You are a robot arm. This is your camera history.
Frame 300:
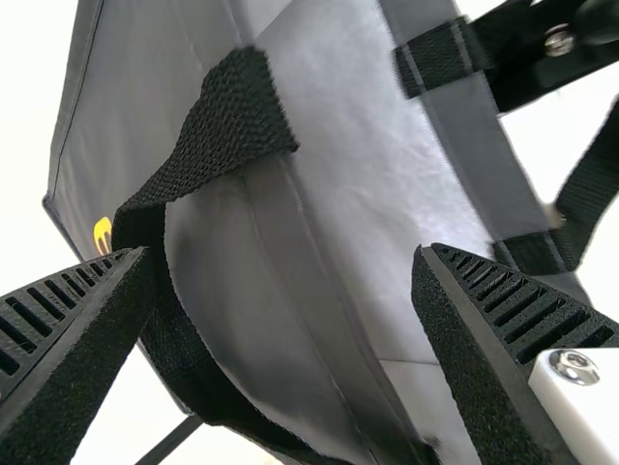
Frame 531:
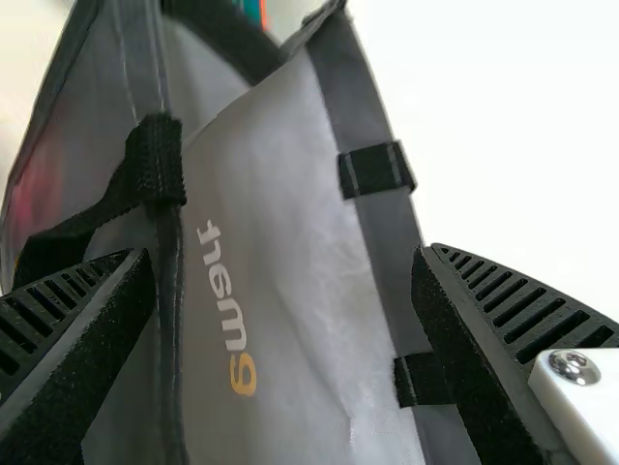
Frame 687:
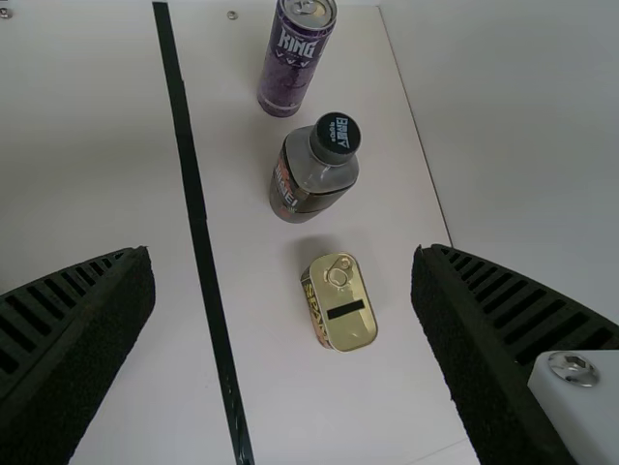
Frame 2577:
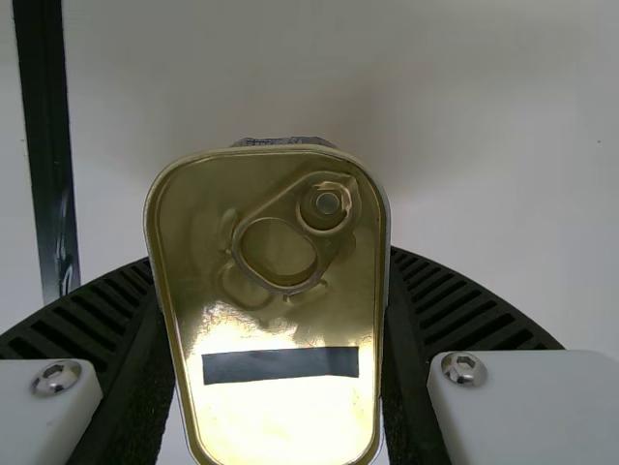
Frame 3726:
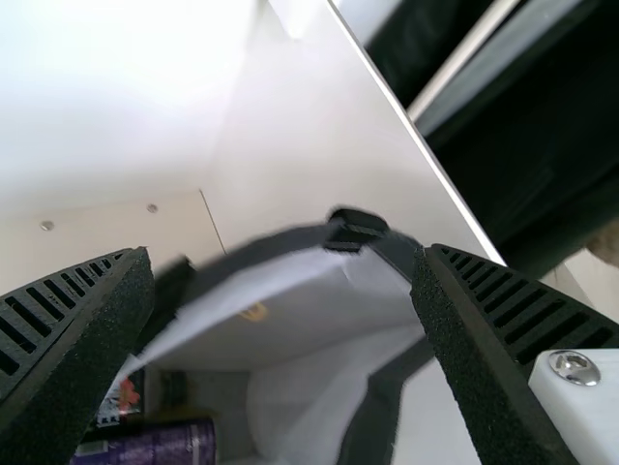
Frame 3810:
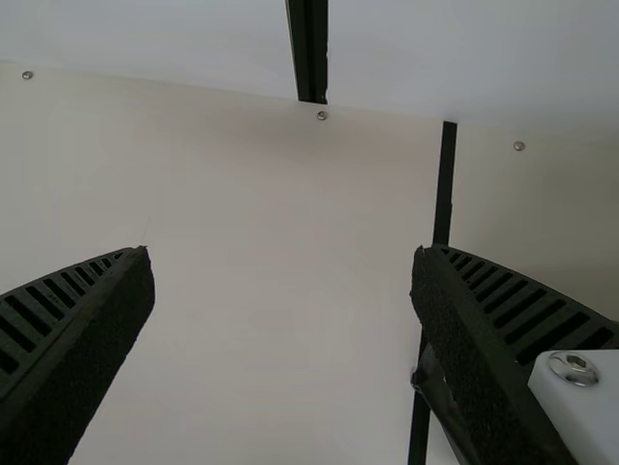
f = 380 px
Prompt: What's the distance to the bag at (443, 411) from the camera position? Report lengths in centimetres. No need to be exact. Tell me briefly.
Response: Roughly 35 cm.

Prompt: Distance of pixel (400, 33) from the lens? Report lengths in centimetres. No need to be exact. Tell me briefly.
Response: 38 cm from the camera.

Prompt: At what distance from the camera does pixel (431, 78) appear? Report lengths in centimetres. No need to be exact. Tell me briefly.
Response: It's roughly 43 cm from the lens.

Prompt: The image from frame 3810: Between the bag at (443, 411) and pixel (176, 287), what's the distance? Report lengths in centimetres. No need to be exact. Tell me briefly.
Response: About 31 cm, straight-line.

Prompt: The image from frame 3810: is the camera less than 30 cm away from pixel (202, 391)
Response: no

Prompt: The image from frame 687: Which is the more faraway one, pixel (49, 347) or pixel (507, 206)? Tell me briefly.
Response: Pixel (507, 206), I'd say.

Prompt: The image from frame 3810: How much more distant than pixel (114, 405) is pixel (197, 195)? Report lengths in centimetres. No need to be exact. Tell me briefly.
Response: Just about 7 cm.

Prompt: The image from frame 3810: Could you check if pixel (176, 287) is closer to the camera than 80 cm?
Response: yes

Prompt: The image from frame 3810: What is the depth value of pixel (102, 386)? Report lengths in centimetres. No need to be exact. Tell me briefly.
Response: 8 cm, roughly.

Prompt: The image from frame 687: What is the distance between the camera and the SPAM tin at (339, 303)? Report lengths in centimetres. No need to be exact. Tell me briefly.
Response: Somewhere near 39 cm.

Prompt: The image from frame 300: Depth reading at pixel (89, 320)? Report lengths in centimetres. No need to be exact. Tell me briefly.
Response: 8 cm from the camera.

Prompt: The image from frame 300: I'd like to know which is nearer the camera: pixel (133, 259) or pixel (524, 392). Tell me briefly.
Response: Closer: pixel (524, 392)

